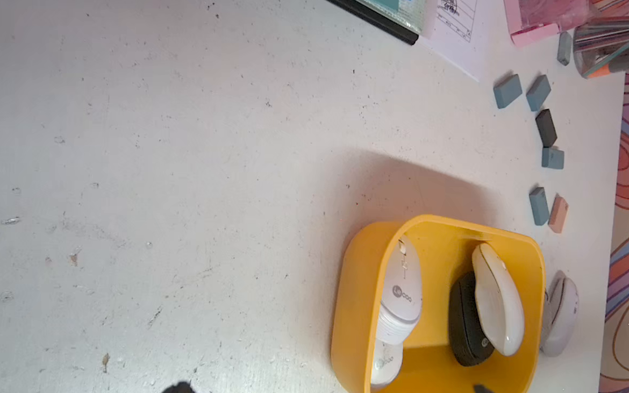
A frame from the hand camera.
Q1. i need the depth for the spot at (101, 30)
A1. About 21.9 cm.

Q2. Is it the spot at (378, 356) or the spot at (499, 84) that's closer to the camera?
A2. The spot at (378, 356).

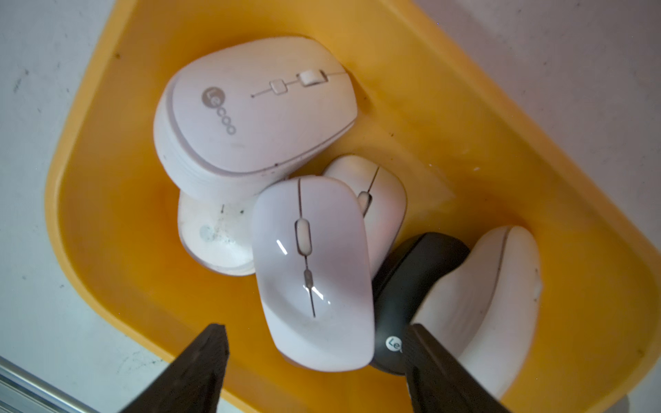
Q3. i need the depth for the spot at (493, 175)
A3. About 11.2 cm.

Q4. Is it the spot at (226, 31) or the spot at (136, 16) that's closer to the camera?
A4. The spot at (136, 16).

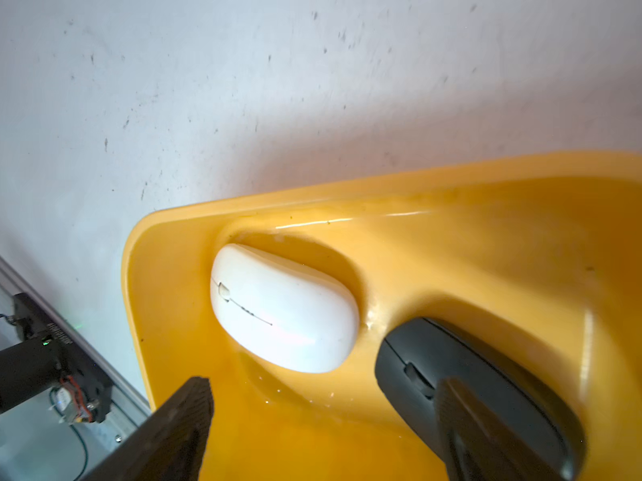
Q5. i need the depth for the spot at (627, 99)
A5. About 10.1 cm.

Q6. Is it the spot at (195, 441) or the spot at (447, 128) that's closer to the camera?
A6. The spot at (195, 441).

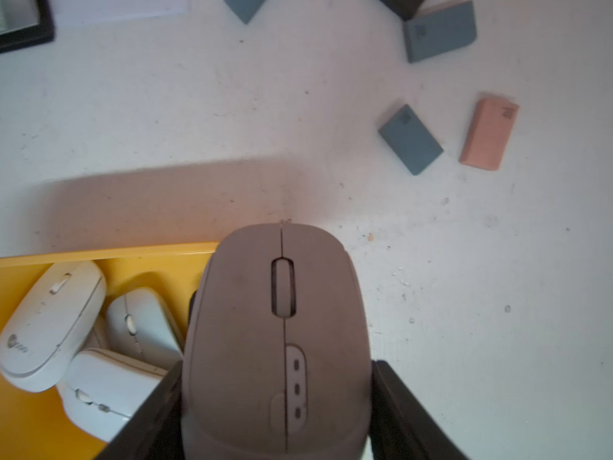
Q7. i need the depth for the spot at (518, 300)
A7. About 23.0 cm.

